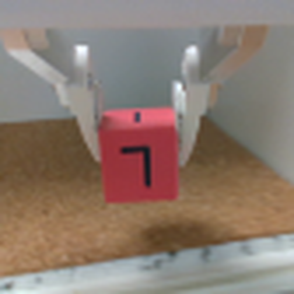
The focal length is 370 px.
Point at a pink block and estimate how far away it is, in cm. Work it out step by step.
Pixel: (138, 148)
Endpoints: (103, 155), (176, 155)
Span in the image = 176 − 103 = 73 px
Physical span ≈ 3.2 cm
Distance from the camera = focal length × physical span / span in the image = 370 × 3.2 / 73 = 16.2 cm
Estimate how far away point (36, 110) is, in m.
0.495
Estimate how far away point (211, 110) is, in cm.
47.1
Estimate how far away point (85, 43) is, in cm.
49.7
